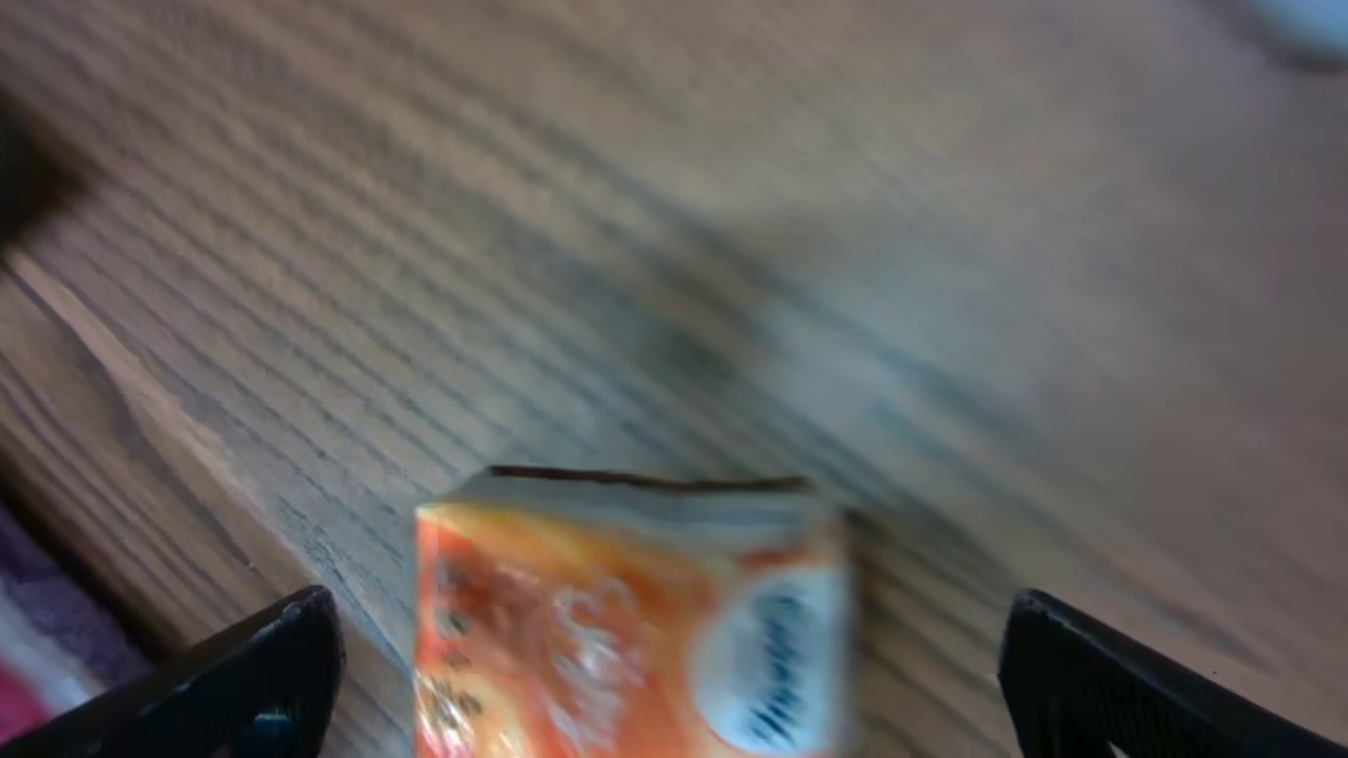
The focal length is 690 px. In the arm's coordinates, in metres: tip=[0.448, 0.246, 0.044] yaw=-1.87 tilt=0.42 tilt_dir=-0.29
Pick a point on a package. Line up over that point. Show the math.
Package: at (635, 599)
Spot straight below the gripper: (668, 593)
Offset right in the image ≈ -0.006 m
Offset up in the image ≈ -0.002 m
Image right, in the arm's axes = (cos(yaw), sin(yaw)) = (cos(-1.87), sin(-1.87)) = (-0.295, -0.956)
Image up, in the arm's axes = (-sin(yaw), cos(yaw)) = (0.956, -0.295)
Move = offset right · image right + offset up · image up = -0.006 · (-0.295, -0.956) + (-0.002) · (0.956, -0.295) = (0.000, 0.006) m
New position = tip + move = (0.448, 0.246) + (0.000, 0.006) = (0.448, 0.252) m
Distance to move = √(0.000² + 0.006²) = 0.006 m
Already lined up (within 0.02 m)? 0.006 < 0.02, so yes
